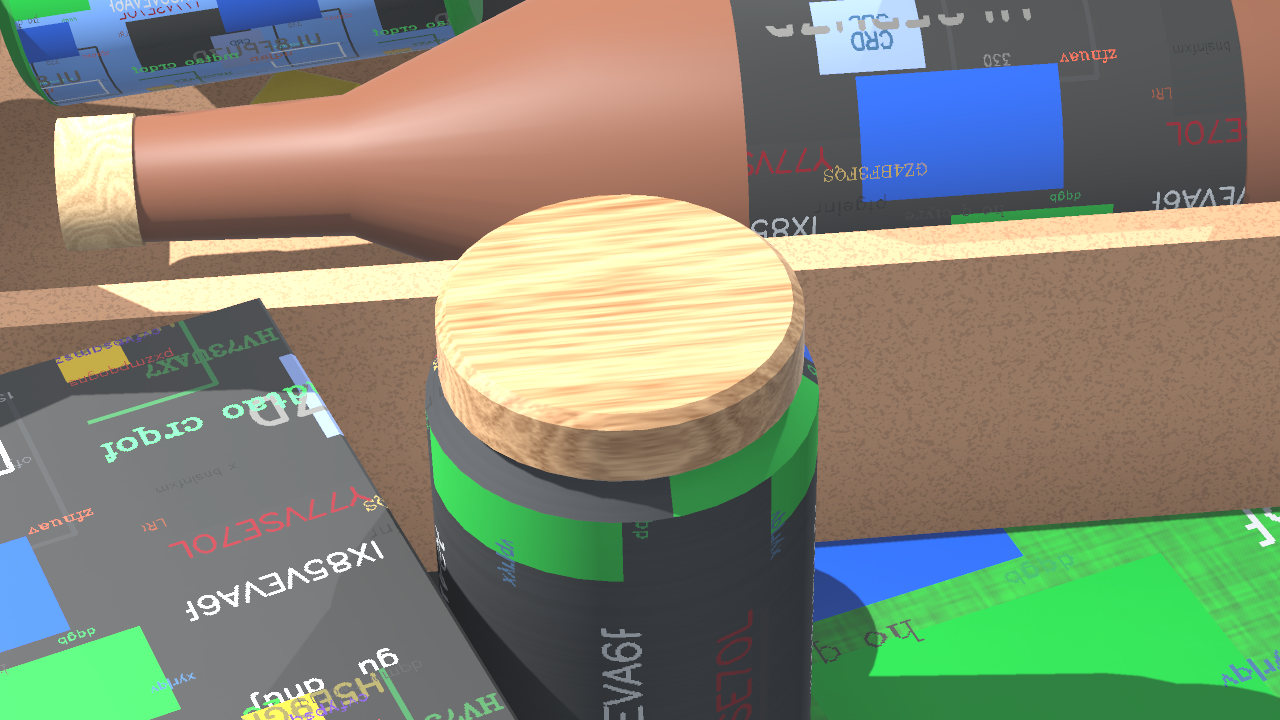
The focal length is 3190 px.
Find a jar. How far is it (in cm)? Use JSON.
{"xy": [628, 464], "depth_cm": 52.7}
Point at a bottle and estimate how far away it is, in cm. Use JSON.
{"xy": [720, 124], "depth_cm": 69.0}
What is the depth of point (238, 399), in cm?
58.7
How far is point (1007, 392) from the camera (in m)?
0.662
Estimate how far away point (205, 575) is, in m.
0.552
